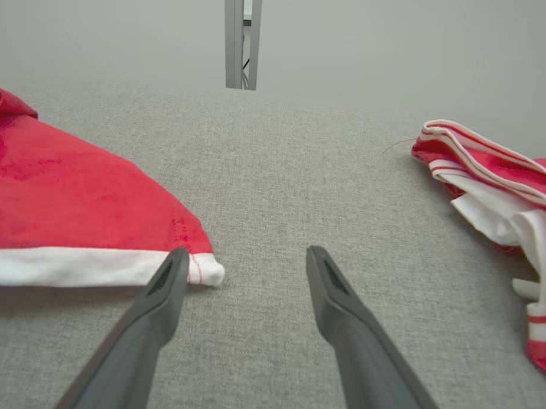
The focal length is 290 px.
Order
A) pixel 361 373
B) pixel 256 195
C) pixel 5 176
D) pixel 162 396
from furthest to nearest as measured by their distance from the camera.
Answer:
pixel 256 195
pixel 5 176
pixel 162 396
pixel 361 373

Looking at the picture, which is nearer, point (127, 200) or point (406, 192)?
point (127, 200)

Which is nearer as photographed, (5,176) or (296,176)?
(5,176)

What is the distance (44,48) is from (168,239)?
2.528 feet

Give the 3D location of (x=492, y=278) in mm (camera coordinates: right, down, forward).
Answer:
(120, 41, 166)

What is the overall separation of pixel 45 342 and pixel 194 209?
98 mm

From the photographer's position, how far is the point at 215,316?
0.405ft

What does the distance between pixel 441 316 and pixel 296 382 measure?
0.081 metres

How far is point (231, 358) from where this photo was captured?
0.111 metres

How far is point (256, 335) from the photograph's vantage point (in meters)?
0.120

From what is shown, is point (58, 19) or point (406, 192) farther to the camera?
point (58, 19)

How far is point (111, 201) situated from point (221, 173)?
0.264ft

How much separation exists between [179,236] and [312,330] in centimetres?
7.6

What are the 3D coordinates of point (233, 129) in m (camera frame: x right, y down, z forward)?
(-0.035, -0.065, 0.256)

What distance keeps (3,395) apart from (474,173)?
0.886ft

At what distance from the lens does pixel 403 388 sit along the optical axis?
2.36 inches

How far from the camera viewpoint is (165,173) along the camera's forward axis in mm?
196

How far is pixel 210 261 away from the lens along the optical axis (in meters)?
0.135

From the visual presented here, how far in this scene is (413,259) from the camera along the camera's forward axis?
0.168m

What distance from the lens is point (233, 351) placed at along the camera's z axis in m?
0.113

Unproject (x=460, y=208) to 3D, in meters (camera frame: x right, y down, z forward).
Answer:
(0.117, 0.003, 0.194)

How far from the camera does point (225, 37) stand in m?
0.617

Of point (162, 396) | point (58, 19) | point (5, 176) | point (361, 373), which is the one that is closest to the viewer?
point (361, 373)
